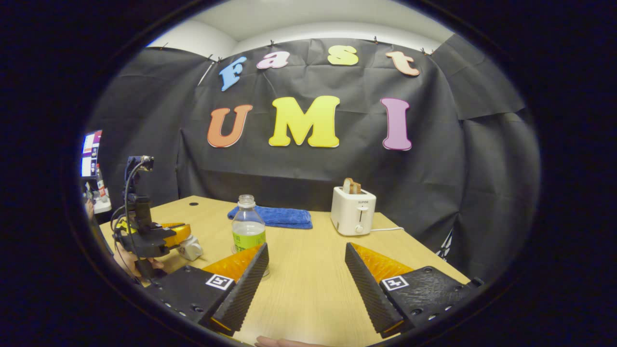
pixel x=394, y=79 z-depth:
61.8 cm
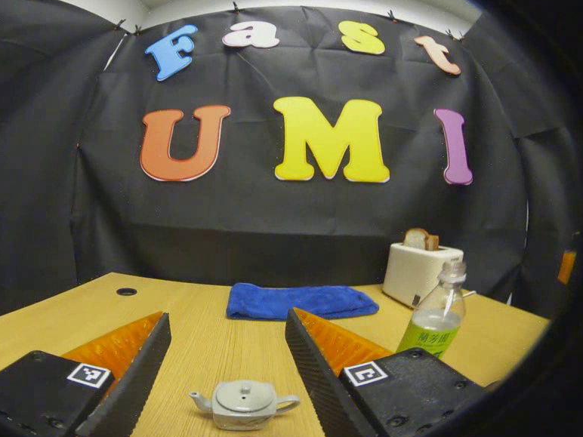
pixel x=278, y=391 z-depth:
23.2 cm
